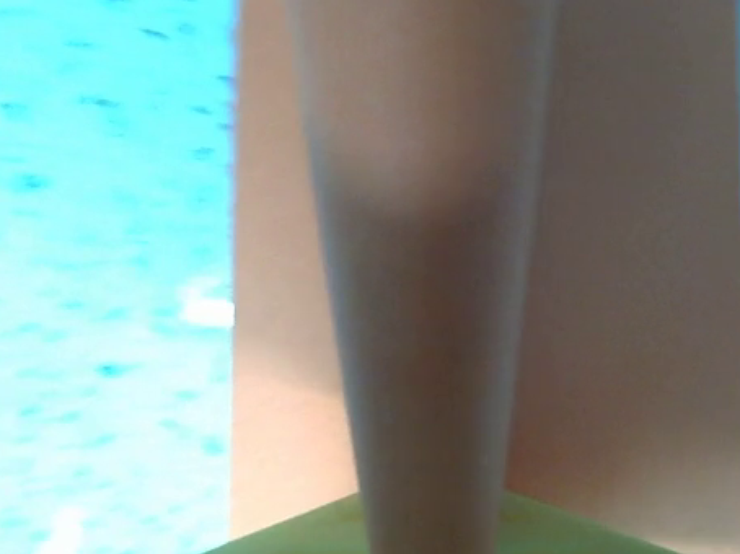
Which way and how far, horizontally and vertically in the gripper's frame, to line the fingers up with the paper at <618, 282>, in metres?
right by 0.028, up by 0.028
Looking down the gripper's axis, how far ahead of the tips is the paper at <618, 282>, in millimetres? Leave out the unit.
19
